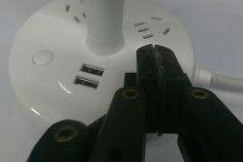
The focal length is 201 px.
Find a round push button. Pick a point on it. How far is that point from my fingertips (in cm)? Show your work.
Where the fingertips would meet: pixel (148, 64), depth: about 11.2 cm
Round push button: pixel (43, 56), depth: about 11.8 cm
Forward = object depth - fingertip depth = 11.8 - 11.2 = 0.6 cm
Right of the fingertips: about -6.2 cm
Down from the fingertips: about -0.4 cm
Distance = sqrt(forward^2 + right^2 + down^2) = sqrt(0.6^2 + (-6.2)^2 + (-0.4)^2) = 6.2 cm
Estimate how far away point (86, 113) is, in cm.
9.9
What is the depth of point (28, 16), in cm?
17.9
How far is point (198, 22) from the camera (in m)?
0.20
